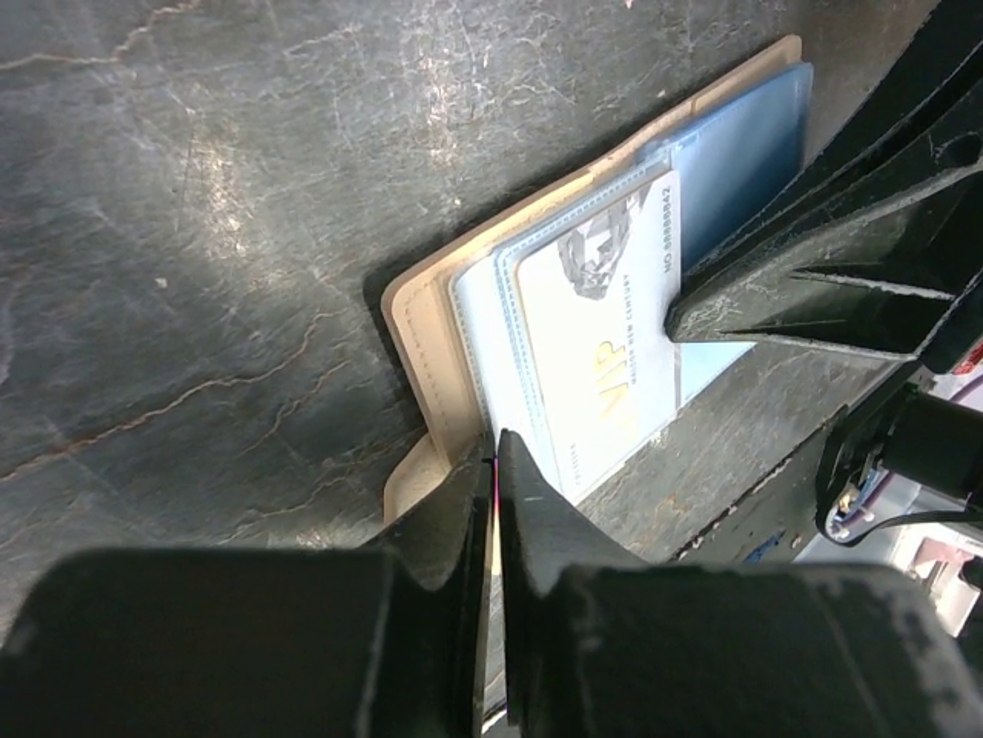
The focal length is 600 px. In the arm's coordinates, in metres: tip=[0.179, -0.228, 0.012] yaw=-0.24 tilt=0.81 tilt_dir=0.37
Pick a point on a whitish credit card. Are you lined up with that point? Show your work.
Whitish credit card: at (605, 357)
Going straight down, the gripper lands at: (472, 437)
Gap right in the image ≈ 0.042 m
Gap up in the image ≈ 0.013 m
Image right, in the arm's axes = (cos(yaw), sin(yaw)) = (cos(-0.24), sin(-0.24)) = (0.971, -0.238)
Image up, in the arm's axes = (-sin(yaw), cos(yaw)) = (0.238, 0.971)
Move = gap right · image right + gap up · image up = 0.042 · (0.971, -0.238) + 0.013 · (0.238, 0.971) = (0.044, 0.003) m
Target = tip + move = (0.179, -0.228) + (0.044, 0.003) = (0.223, -0.225) m
Length of the move = √(0.044² + 0.003²) = 0.044 m
Lined up (within 0.02 m)? 0.044 ≥ 0.02, so no
